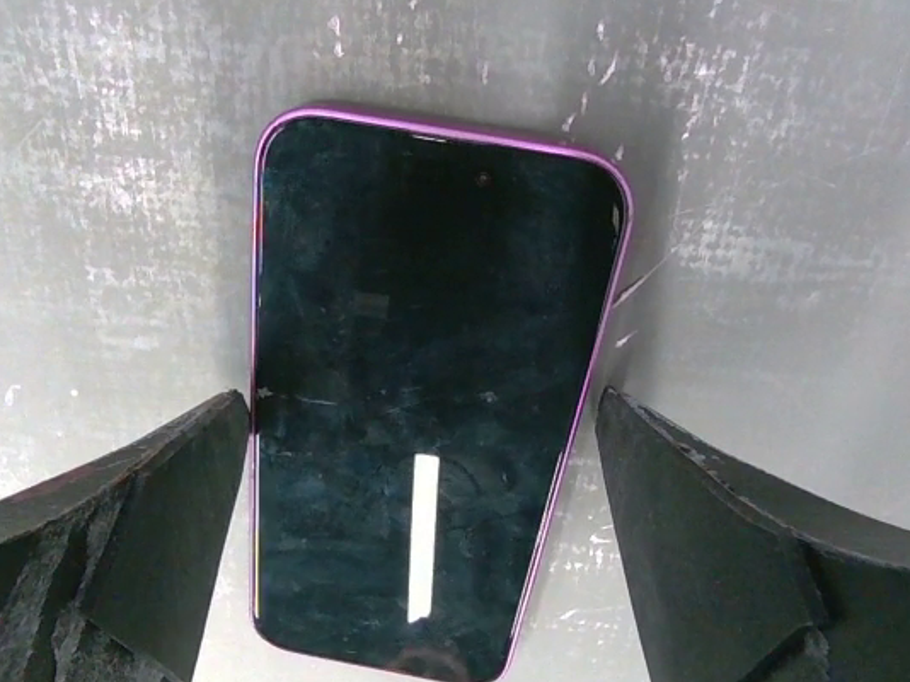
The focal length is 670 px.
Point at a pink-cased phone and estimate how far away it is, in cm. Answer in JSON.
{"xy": [467, 140], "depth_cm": 12.1}
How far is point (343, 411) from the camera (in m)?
0.147
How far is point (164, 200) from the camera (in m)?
0.138
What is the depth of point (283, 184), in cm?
12.6
